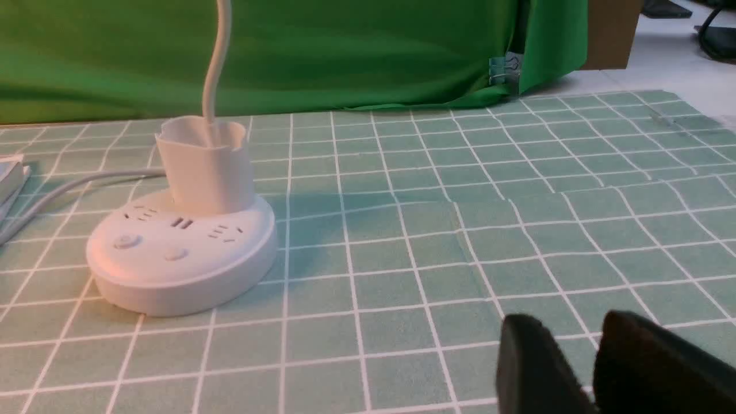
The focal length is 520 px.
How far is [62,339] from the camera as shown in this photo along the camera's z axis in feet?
1.111

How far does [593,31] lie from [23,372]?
751 mm

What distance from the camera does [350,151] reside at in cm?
55.5

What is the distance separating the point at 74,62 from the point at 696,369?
2.255 ft

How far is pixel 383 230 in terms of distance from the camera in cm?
43.3

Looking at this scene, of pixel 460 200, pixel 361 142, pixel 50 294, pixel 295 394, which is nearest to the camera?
pixel 295 394

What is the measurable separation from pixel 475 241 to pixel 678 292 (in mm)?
144

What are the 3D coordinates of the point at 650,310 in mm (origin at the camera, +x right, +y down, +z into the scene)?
(189, 66, 350)

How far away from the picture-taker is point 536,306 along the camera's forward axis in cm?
35.5

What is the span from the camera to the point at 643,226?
0.429 meters

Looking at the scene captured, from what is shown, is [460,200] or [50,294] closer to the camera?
[50,294]

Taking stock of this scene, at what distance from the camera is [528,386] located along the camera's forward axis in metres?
0.089

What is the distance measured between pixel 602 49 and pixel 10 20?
0.751 meters

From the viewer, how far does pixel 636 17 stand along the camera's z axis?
721 mm

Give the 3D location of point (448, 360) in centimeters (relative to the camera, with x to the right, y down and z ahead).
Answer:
(4.9, 9.0, 31.8)

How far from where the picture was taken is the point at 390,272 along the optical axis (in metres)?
0.387

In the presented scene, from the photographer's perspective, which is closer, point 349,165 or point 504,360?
point 504,360

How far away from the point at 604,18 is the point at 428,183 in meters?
0.421

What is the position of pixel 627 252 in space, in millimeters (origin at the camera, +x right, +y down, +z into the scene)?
(199, 30, 401)

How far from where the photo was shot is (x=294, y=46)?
2.006 feet

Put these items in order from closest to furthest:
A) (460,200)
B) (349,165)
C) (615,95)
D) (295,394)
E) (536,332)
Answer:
1. (536,332)
2. (295,394)
3. (460,200)
4. (349,165)
5. (615,95)

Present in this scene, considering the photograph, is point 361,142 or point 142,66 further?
point 142,66

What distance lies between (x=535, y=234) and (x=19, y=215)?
446 mm
